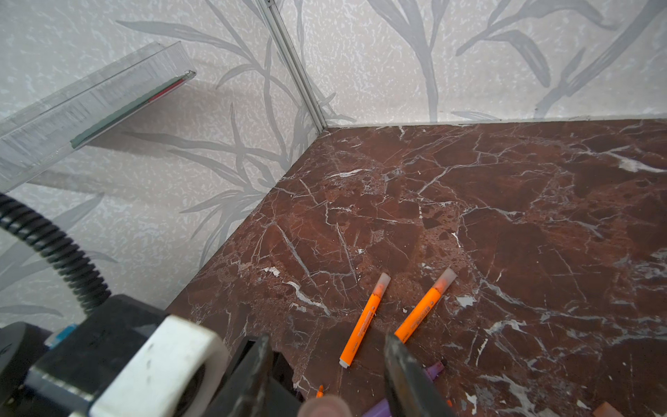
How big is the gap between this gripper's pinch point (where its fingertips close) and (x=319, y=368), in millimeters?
282

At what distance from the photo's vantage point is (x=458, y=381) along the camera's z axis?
0.849ft

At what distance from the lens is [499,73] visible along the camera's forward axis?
460mm

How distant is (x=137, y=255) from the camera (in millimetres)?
554

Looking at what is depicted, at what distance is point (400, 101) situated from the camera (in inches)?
24.54

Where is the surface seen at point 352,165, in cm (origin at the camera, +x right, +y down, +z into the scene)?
(7.2, -10.7, 60.4)

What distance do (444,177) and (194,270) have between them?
65.8cm

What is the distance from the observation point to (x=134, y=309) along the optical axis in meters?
0.086

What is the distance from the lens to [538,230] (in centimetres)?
32.1

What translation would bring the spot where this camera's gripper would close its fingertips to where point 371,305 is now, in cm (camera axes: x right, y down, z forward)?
(6.8, 7.8, 24.5)

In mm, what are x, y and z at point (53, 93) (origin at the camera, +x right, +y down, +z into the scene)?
(-481, -195, 416)

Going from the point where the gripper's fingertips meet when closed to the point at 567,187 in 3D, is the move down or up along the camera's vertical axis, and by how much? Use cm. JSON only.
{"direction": "up", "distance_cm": 8.3}

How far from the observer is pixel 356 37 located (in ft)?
1.881

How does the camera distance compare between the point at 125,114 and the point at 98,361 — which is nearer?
the point at 98,361

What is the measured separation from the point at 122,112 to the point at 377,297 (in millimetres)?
512

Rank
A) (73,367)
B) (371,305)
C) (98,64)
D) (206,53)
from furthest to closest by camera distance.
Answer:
(206,53)
(98,64)
(371,305)
(73,367)

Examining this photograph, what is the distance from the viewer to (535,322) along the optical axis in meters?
0.263

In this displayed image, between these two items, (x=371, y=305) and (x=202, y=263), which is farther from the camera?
(x=202, y=263)

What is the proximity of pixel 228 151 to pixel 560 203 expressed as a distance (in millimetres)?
701

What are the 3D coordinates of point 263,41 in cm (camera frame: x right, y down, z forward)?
(-17.3, -44.8, 66.4)

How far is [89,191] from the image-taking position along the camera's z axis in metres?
0.477

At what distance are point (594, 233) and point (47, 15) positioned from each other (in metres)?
0.882

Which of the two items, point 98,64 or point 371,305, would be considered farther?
point 98,64

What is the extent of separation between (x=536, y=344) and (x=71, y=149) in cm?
68.6

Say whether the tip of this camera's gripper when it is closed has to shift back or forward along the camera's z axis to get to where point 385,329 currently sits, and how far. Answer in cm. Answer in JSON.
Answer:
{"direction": "forward", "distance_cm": 22.9}

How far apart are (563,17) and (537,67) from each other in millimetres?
70

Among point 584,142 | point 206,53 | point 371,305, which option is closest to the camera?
point 371,305
